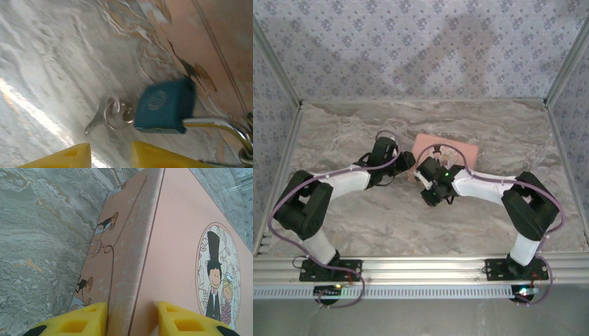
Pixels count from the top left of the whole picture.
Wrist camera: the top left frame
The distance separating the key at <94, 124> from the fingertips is twenty-four millimetres.
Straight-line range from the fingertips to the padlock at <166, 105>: thirty-four millimetres.
